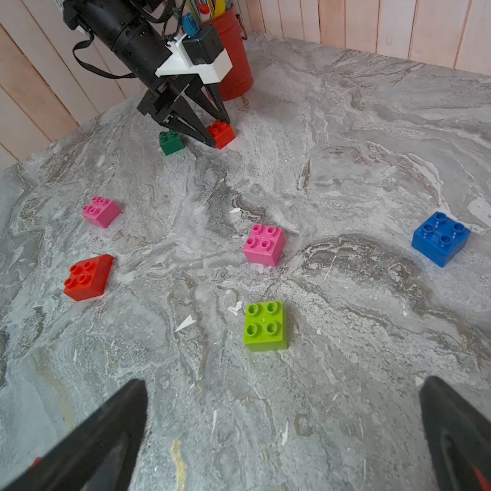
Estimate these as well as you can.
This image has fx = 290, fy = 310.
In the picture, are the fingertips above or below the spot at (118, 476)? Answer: above
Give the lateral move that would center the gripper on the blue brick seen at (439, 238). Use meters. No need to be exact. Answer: right 0.13 meters
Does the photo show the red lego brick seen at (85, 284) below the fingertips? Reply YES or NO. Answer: NO
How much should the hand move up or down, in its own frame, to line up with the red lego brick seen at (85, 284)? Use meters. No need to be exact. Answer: down 0.09 meters
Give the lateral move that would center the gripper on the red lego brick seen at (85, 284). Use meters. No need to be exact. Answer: left 0.22 meters
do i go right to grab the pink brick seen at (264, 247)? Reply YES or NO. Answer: NO
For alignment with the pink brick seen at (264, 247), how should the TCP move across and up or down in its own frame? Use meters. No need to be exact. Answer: left 0.02 meters and down 0.05 meters
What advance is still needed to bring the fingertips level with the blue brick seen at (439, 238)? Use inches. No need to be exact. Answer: 6 inches
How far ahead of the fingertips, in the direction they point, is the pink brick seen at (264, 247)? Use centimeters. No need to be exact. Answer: 18 centimeters
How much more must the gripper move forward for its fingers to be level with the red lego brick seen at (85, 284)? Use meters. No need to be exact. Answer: 0.18 meters
